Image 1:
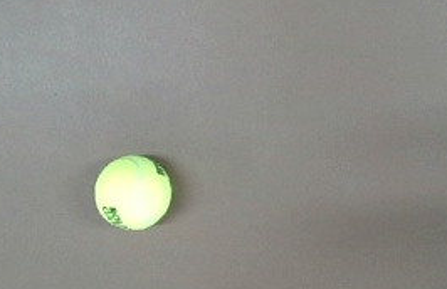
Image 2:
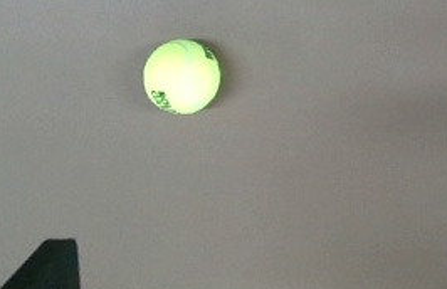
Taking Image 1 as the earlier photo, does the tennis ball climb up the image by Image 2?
yes
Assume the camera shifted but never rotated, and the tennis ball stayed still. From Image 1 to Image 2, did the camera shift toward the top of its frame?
no
